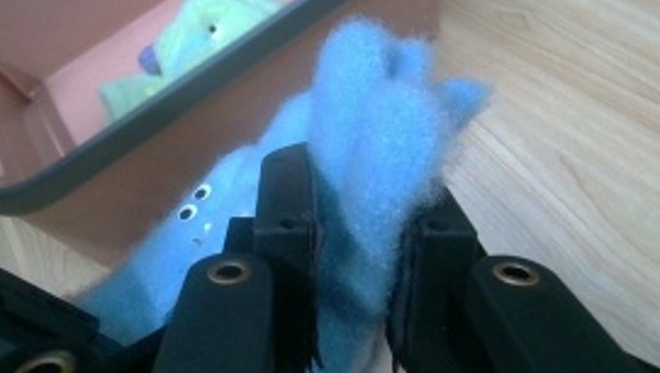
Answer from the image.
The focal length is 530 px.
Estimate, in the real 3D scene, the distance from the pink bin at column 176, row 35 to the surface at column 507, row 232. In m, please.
0.200m.
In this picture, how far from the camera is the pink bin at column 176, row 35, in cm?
28.7cm.
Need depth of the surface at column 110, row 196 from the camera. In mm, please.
228mm.
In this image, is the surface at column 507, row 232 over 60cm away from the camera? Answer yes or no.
No.
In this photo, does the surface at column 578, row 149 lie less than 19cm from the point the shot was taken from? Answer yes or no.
No.
